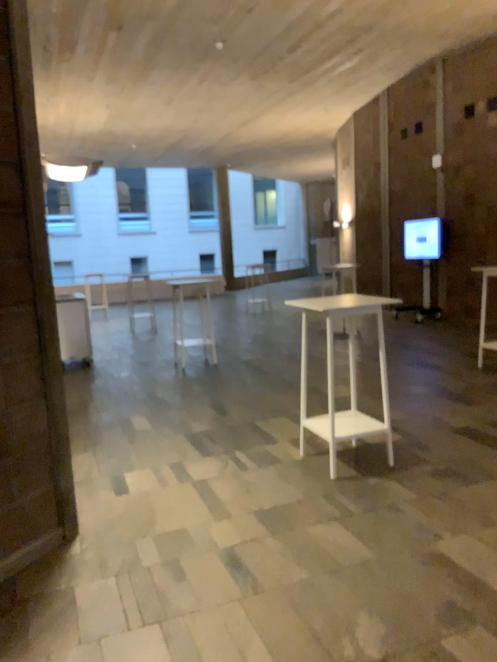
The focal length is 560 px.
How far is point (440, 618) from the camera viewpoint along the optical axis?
7.52 feet

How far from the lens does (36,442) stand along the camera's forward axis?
302cm

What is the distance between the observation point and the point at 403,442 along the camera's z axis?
4324 millimetres

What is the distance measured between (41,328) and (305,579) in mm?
1842

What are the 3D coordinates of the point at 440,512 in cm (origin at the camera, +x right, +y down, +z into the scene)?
(111, 108, 321)

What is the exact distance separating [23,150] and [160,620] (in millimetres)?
2365

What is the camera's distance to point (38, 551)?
2.97 metres

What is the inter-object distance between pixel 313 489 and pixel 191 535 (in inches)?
35.9

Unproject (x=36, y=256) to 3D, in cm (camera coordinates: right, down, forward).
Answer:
(-110, -35, 290)

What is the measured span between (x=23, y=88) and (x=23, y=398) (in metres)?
1.61

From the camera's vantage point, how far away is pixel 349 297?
3.99 meters

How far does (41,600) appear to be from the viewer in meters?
2.61

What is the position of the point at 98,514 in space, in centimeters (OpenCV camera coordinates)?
(-92, 118, 343)

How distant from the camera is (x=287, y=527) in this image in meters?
3.14

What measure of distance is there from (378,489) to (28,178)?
9.06 ft

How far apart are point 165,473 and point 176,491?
33 centimetres

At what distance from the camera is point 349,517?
322 centimetres

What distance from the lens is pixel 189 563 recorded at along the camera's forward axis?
111 inches
